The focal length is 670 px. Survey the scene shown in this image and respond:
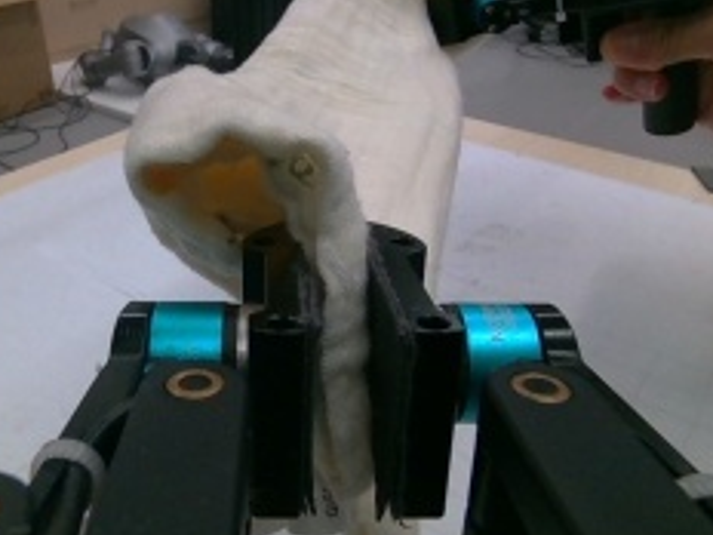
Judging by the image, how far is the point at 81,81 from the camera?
2.553m

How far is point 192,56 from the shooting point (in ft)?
8.187

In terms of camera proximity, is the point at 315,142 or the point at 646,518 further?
the point at 315,142

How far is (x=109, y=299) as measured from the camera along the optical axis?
351 mm

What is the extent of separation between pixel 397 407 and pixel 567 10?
0.263m

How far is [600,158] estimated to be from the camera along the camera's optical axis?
58.3cm

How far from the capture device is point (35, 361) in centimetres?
30.5

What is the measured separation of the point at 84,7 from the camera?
9.059 feet

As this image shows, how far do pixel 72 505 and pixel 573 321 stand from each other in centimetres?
33.5

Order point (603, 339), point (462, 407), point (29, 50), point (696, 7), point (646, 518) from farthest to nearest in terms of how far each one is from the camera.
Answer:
point (29, 50)
point (603, 339)
point (696, 7)
point (462, 407)
point (646, 518)

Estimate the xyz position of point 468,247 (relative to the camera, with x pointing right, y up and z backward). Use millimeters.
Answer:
(67, 13, -423)

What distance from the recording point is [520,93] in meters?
2.871

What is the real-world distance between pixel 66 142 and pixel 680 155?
81.18 inches

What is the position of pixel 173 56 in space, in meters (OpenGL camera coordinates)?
(-0.703, 0.811, -2.464)

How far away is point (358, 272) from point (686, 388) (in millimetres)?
278

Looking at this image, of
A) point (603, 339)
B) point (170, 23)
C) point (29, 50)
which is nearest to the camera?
point (603, 339)

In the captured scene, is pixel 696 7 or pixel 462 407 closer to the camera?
pixel 462 407

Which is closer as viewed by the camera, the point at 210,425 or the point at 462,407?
the point at 210,425

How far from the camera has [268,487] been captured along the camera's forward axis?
84mm

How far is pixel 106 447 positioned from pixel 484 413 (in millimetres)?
43

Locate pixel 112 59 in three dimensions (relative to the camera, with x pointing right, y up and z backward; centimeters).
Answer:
(-94.9, 80.8, -245.8)

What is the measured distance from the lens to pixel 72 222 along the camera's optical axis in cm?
41.7
